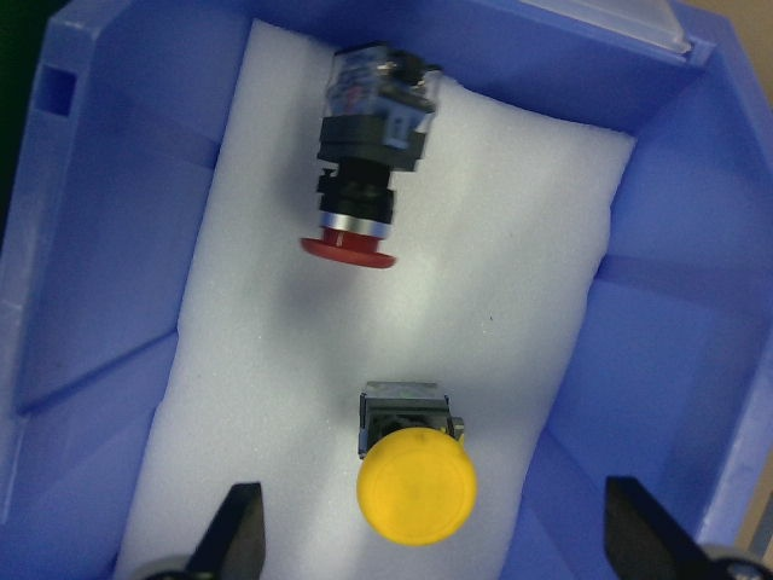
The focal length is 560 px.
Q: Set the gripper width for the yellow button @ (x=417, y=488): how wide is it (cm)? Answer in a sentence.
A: For the yellow button @ (x=417, y=488), the width is 3.8 centimetres.
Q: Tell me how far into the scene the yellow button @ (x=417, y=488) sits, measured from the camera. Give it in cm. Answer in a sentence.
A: The range from the camera to the yellow button @ (x=417, y=488) is 17.7 centimetres.
